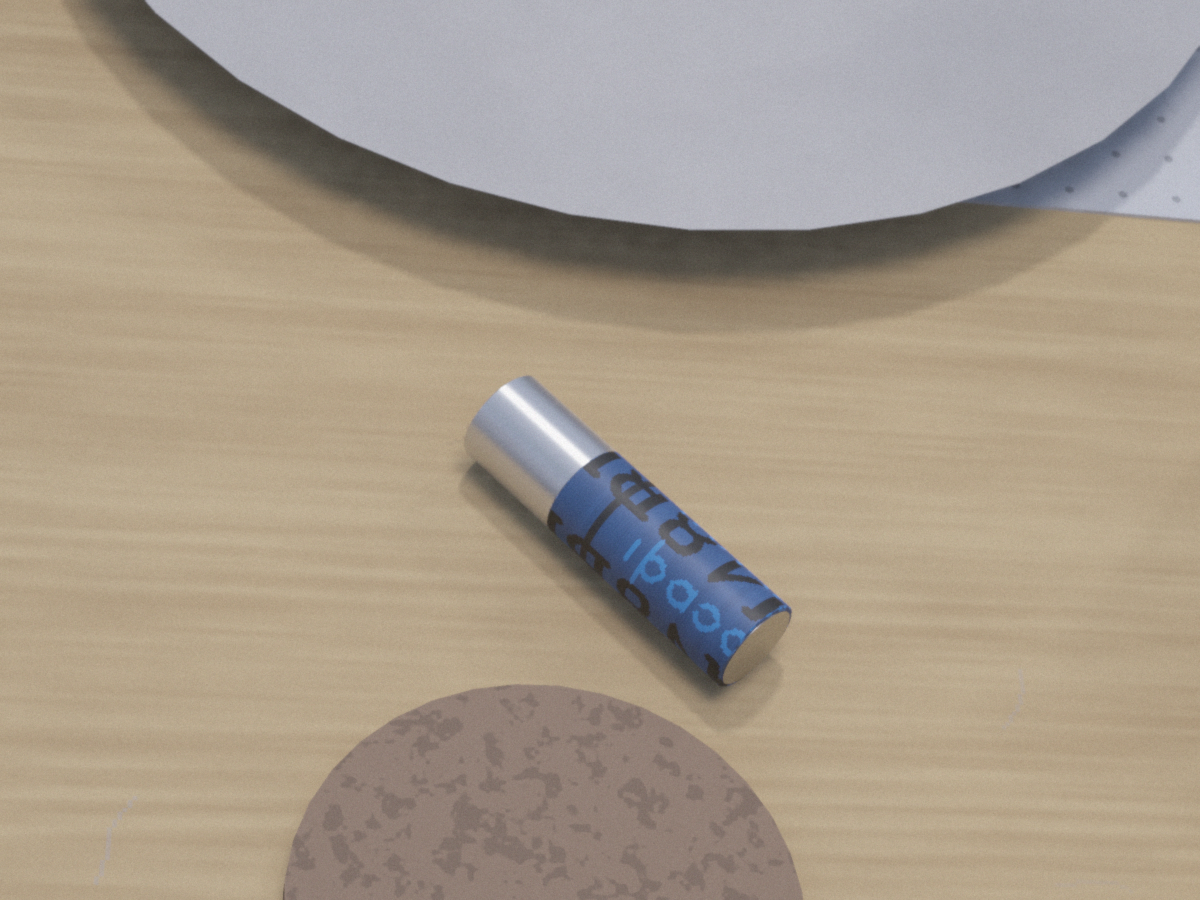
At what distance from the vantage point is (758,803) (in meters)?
0.488

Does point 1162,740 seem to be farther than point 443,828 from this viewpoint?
Yes

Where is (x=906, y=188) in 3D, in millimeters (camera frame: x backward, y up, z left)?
(-560, 51, -59)

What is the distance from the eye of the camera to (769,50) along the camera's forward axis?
0.598 meters

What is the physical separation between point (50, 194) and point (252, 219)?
0.126 ft

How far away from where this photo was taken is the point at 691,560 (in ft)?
1.637

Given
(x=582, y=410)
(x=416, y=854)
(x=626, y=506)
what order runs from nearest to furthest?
(x=416, y=854), (x=626, y=506), (x=582, y=410)

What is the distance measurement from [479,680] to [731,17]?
17.2 centimetres

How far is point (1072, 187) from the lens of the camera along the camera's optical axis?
592 millimetres

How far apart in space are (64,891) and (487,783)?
0.233ft

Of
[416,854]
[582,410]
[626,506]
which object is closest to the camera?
[416,854]

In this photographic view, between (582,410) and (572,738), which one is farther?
(582,410)

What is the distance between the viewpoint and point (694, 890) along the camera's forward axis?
0.476 metres

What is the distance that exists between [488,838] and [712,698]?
0.169 ft

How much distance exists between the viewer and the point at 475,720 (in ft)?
1.606

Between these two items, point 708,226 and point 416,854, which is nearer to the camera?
point 416,854

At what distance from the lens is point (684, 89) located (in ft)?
1.917

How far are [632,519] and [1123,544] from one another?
98mm

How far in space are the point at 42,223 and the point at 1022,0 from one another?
0.691 feet

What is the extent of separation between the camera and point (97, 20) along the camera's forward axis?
1.910ft

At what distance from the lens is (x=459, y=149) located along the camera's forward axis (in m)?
0.551

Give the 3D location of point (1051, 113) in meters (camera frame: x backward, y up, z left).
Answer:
(-0.581, 0.067, -0.090)

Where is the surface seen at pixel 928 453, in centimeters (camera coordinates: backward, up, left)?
(-54.5, -0.1, -6.2)
